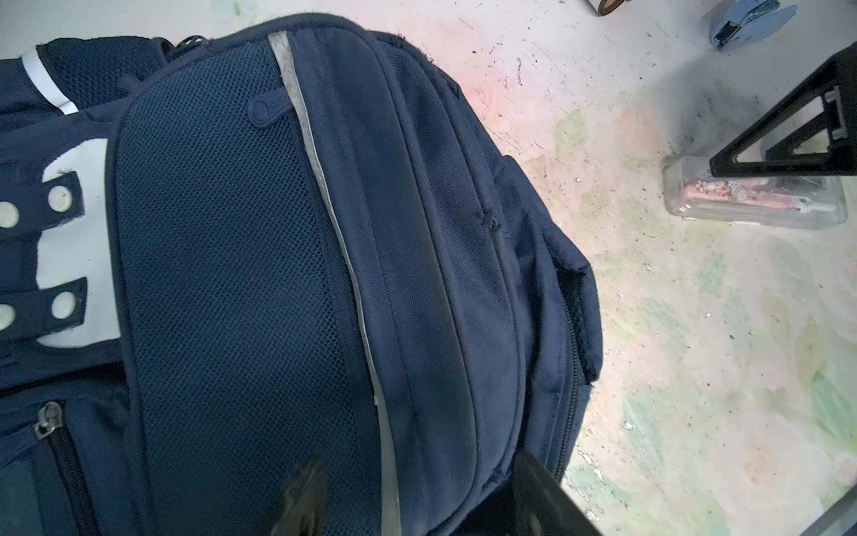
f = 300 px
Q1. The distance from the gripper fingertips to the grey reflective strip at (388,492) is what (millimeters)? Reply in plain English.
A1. The separation between the fingertips and the grey reflective strip at (388,492) measures 50 mm.

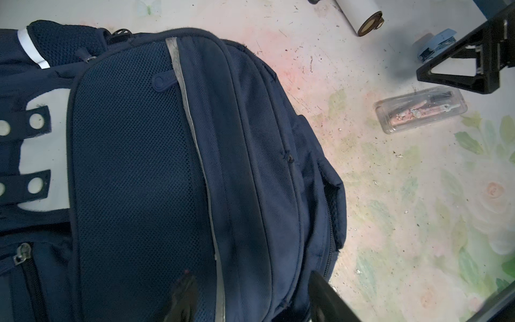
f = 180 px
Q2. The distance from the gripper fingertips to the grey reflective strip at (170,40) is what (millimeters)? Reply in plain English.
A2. The separation between the fingertips and the grey reflective strip at (170,40) measures 192 mm.

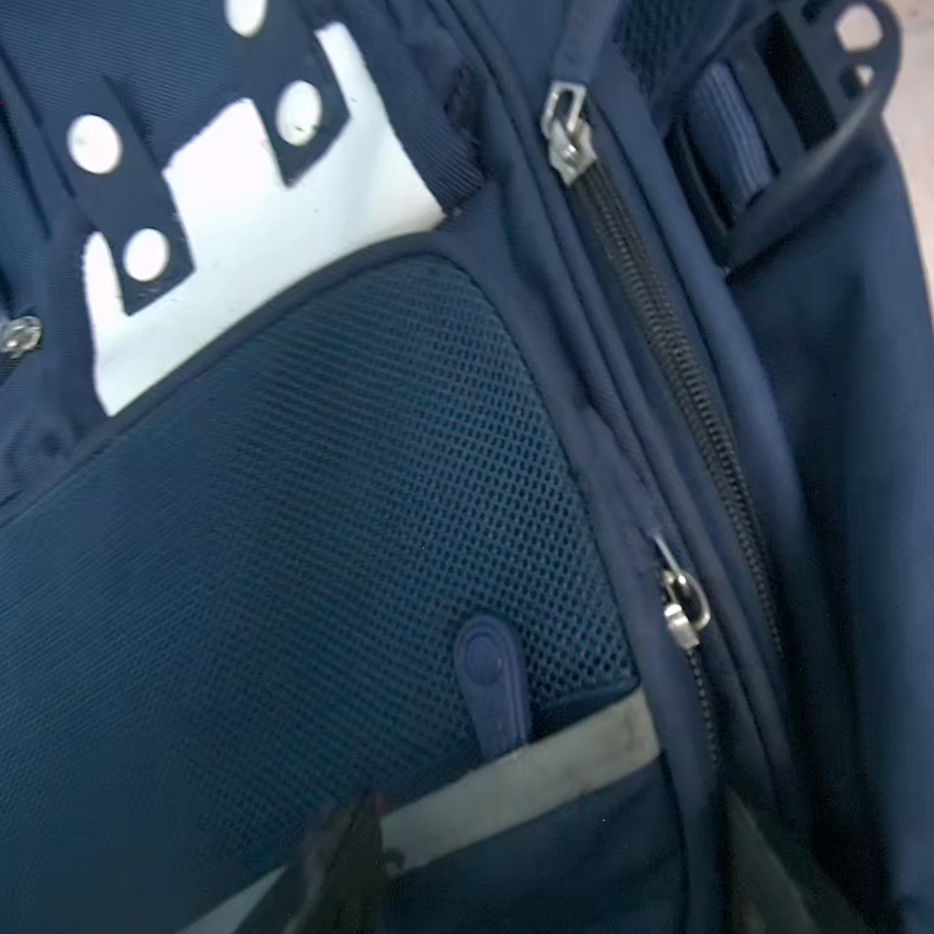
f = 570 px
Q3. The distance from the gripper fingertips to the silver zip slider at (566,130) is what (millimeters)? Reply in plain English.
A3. The separation between the fingertips and the silver zip slider at (566,130) measures 103 mm.

